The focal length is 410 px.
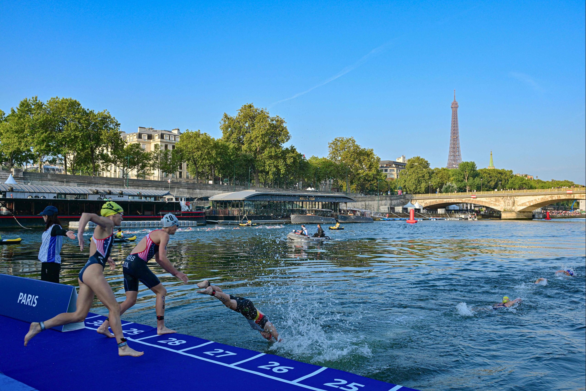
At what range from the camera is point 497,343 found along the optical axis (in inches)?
373

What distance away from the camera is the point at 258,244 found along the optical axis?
108 feet

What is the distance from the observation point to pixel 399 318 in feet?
36.4

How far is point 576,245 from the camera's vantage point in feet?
115

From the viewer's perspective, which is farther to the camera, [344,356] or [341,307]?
[341,307]

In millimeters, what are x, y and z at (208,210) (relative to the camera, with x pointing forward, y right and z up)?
(68438, -14020, -2466)

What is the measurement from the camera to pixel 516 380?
7.64 meters

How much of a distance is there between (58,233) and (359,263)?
1644 centimetres

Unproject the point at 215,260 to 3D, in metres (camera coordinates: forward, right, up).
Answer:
(22.50, -4.20, -3.56)

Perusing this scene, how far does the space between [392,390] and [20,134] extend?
67.4 meters

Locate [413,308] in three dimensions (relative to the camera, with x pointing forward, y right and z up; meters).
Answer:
(12.20, 3.56, -3.35)

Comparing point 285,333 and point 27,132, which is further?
point 27,132

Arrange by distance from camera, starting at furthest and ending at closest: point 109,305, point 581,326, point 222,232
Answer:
point 222,232
point 581,326
point 109,305

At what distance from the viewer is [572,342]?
974 cm

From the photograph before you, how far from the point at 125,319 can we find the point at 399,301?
809 cm

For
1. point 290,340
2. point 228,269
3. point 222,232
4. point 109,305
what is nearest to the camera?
point 109,305

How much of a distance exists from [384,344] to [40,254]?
7.71m

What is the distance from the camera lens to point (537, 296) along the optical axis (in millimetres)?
14398

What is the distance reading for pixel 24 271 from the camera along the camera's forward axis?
57.1 feet

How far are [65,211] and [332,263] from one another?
1554 inches

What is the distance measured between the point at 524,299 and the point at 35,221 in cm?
4816

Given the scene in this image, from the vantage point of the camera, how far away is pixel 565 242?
37.8m
